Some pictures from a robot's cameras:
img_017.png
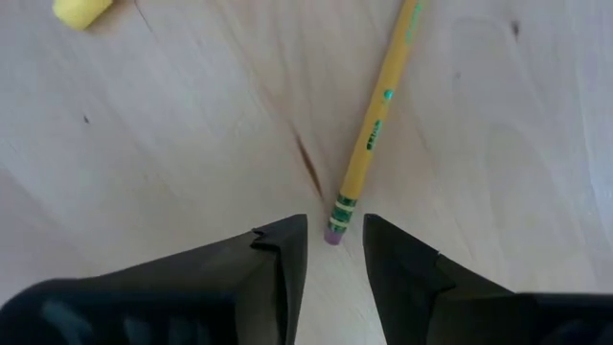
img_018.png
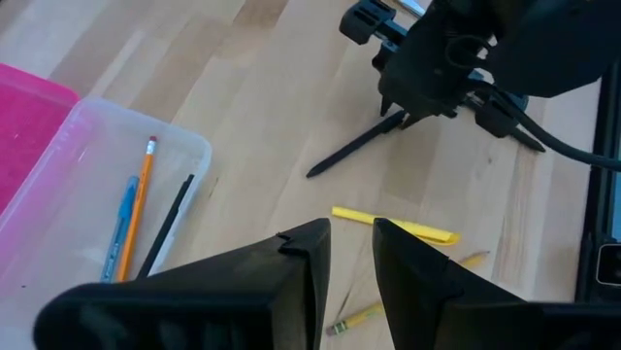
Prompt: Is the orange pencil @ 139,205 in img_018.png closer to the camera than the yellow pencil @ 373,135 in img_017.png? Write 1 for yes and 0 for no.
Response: 0

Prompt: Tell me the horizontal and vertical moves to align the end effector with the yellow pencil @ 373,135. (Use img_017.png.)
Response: 1.3 cm right / 3.1 cm up

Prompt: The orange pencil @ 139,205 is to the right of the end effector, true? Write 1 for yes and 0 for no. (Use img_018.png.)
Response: 0

